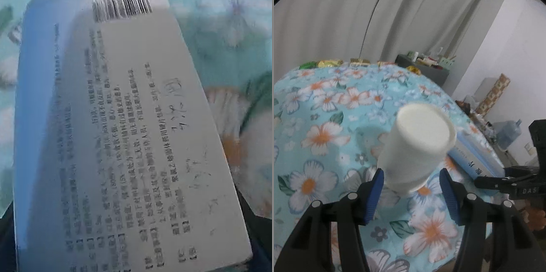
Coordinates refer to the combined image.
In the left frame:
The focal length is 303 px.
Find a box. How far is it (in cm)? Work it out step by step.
Location: (118, 133)
Edge pixels: (13, 155), (213, 118)
Apparent size = sqrt((213 - 13)**2 + (155 - 118)**2) = 203 px
Actual size ~ 6.9 cm
Depth = focal length * actual size / apparent size = 303 * 6.9 / 203 = 10.3 cm
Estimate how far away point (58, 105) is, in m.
0.105
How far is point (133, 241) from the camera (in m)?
0.084
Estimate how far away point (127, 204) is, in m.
0.089
